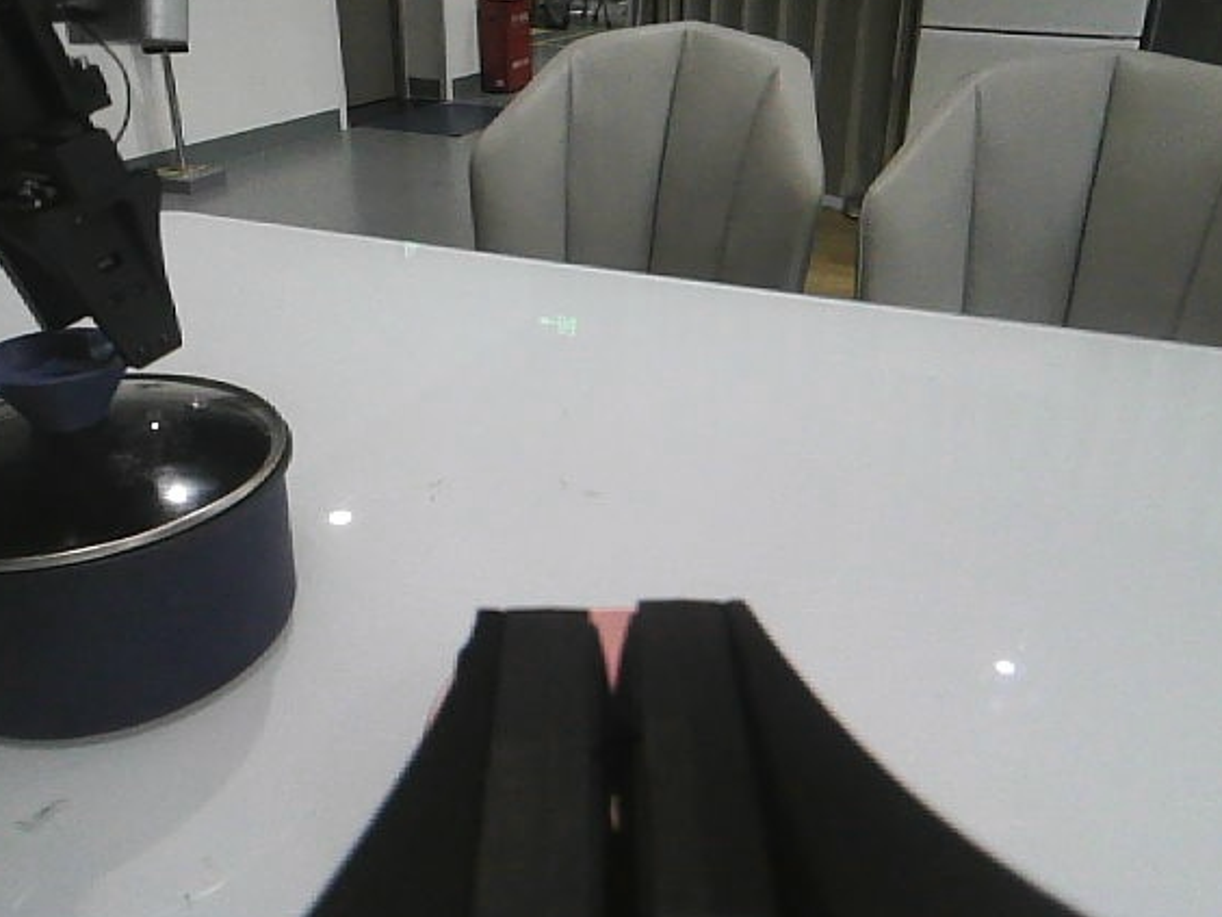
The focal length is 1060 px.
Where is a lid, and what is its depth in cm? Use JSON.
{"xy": [3, 495], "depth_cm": 42.9}
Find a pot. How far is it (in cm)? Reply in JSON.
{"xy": [100, 573], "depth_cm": 39.1}
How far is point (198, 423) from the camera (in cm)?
49.1
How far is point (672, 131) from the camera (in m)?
1.45
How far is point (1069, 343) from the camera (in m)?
0.83
